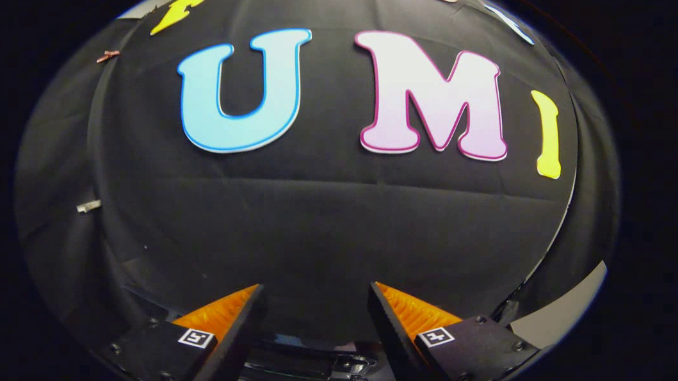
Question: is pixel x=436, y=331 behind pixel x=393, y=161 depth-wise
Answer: no

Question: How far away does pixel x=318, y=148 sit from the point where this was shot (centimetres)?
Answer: 38.3 cm

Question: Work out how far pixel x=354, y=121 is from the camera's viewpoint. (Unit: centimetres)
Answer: 37.0 cm

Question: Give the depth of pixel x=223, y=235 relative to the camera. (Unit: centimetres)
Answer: 43.1 cm

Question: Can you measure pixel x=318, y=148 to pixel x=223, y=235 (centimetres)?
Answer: 31.8 cm

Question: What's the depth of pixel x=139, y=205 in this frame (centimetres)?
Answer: 41.5 cm

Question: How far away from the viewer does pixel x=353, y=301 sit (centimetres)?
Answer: 48.3 cm

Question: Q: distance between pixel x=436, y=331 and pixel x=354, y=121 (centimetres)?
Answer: 37.4 cm

